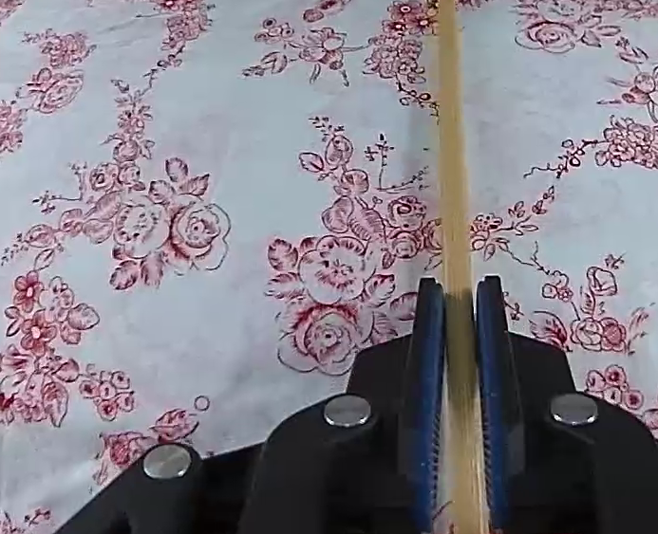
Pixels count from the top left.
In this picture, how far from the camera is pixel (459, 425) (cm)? Approximately 11.8 cm.
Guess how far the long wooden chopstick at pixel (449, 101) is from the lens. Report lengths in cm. The camera is 15.2 cm from the long wooden chopstick at pixel (449, 101).
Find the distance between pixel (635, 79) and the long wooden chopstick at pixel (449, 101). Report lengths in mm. About 64 mm apart.
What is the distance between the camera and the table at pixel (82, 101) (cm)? Close to 17.9 cm.
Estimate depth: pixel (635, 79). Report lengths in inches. It's about 6.2 in away.
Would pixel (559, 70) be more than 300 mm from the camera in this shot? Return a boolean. False
